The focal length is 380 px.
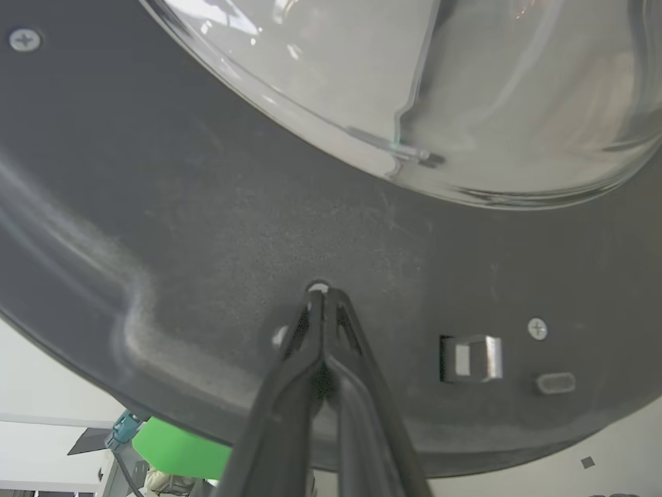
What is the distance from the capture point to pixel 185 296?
3.83 inches

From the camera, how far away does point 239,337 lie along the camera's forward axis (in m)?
0.096

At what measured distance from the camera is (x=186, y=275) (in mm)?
98

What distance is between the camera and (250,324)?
97 millimetres

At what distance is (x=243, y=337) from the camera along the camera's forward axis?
0.096 metres
